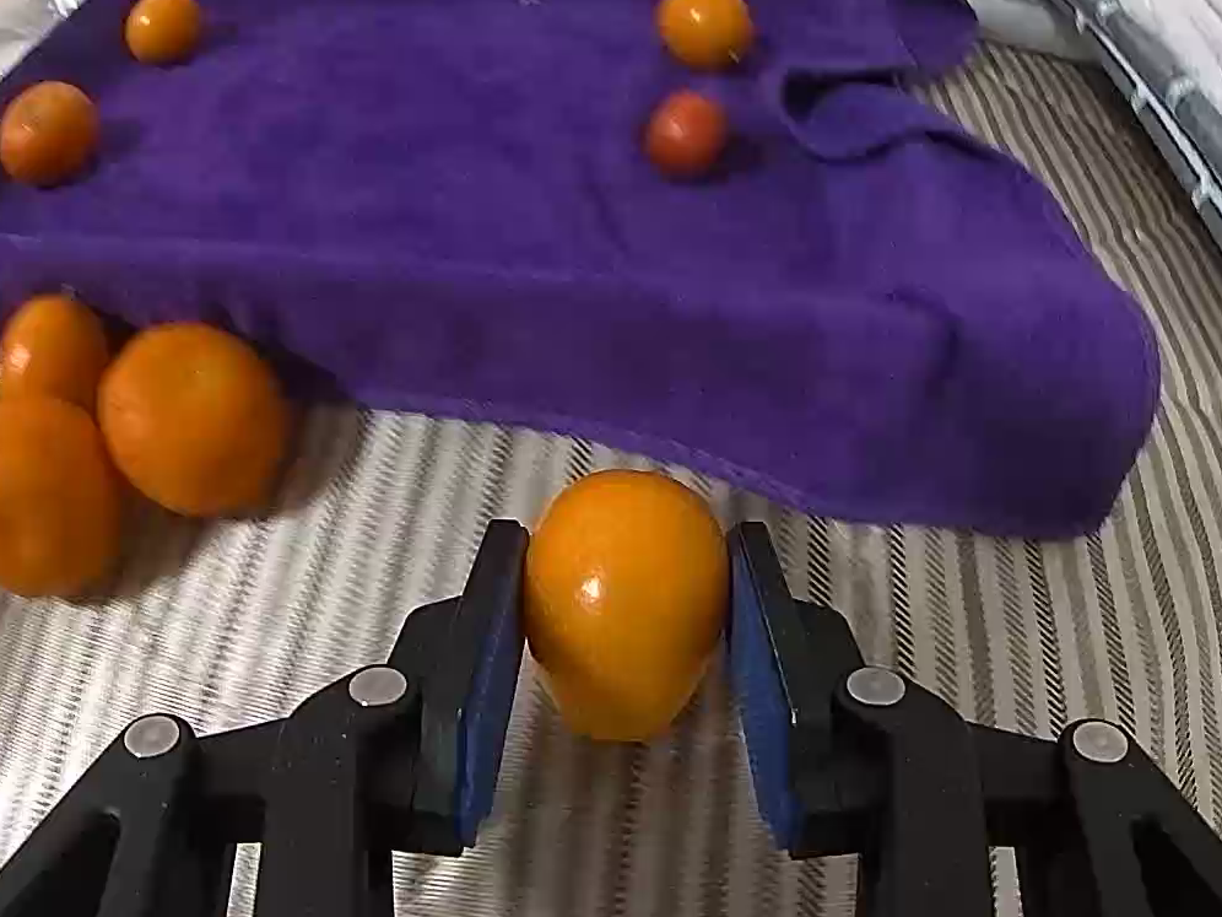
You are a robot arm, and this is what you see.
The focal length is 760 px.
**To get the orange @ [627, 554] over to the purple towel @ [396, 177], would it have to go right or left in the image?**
left

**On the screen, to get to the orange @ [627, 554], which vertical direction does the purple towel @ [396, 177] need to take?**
down

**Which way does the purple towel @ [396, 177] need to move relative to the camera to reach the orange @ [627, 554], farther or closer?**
closer

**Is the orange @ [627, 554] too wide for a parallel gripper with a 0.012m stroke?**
yes

